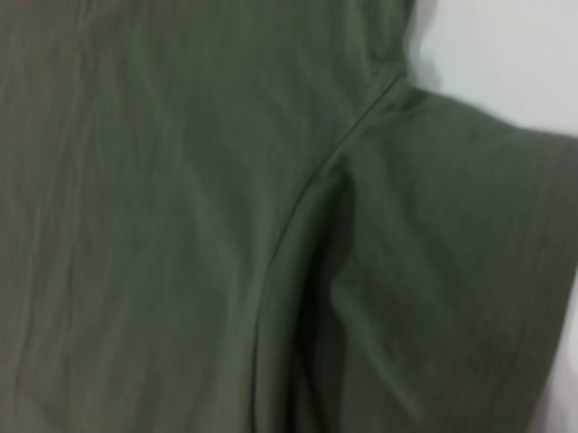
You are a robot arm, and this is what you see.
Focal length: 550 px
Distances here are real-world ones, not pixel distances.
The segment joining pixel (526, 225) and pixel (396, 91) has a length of 8.5 cm.
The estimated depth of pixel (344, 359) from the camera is 23.6 cm.
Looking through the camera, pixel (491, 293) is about 21.0 cm away.
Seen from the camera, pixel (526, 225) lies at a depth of 20.8 cm.
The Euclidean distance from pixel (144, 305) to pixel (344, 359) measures 13.0 cm.
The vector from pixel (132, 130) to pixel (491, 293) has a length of 24.2 cm.
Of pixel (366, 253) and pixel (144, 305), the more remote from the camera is pixel (144, 305).
